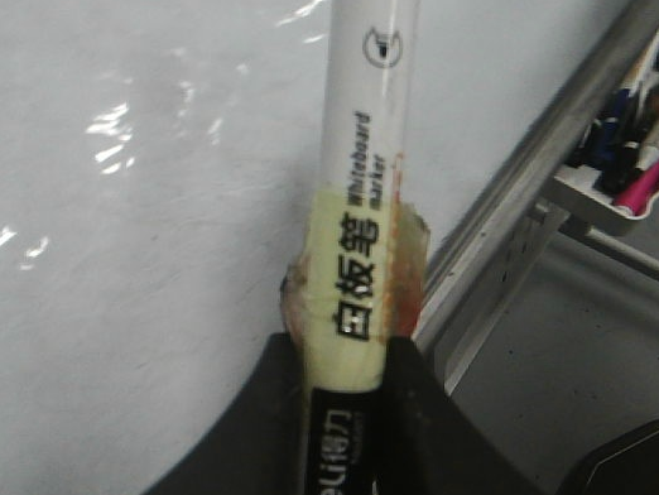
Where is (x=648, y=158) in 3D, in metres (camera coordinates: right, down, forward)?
(0.204, -0.057, 0.394)

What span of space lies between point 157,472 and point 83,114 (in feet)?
0.305

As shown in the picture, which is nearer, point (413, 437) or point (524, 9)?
point (413, 437)

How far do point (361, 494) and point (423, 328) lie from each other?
11.2 cm

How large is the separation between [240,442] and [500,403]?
106.0 centimetres

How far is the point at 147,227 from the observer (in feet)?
0.522

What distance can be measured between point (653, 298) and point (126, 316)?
114.1 cm

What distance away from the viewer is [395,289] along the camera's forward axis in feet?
0.352

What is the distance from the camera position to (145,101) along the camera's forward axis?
6.12 inches

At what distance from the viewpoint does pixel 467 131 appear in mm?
209

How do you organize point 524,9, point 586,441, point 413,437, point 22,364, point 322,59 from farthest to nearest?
point 586,441 → point 524,9 → point 322,59 → point 22,364 → point 413,437

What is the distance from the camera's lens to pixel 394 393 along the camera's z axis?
0.311 feet

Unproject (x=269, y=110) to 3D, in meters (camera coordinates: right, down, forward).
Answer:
(-0.017, -0.038, 0.172)

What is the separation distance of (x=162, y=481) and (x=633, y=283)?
1192mm

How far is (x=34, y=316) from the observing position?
0.149 metres

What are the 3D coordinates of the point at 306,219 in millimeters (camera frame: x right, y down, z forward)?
(-7, -8, 182)

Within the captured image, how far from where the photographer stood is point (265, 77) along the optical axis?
0.170 meters

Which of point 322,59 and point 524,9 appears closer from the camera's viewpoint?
point 322,59

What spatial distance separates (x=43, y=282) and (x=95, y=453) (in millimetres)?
45

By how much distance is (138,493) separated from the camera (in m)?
0.166

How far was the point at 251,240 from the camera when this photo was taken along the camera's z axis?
0.174 meters

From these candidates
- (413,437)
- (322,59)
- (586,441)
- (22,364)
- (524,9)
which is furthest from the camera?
(586,441)

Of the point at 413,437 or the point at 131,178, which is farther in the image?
the point at 131,178
